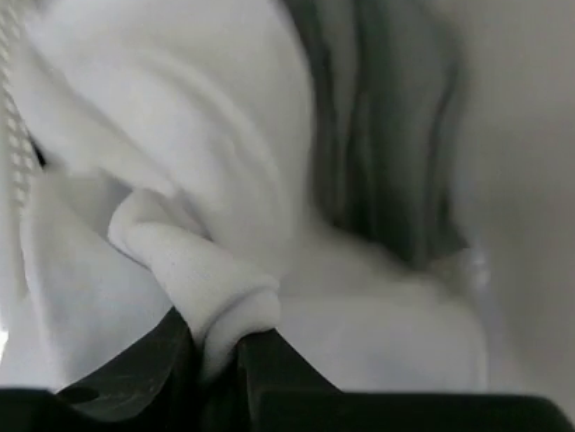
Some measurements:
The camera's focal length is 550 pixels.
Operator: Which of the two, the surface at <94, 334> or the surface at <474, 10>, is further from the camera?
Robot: Looking at the surface at <94, 334> and the surface at <474, 10>, the one further back is the surface at <474, 10>.
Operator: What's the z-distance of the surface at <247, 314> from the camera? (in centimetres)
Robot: By my estimate, the surface at <247, 314> is 11.2 centimetres from the camera.
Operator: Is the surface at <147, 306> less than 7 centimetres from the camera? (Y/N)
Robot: N.
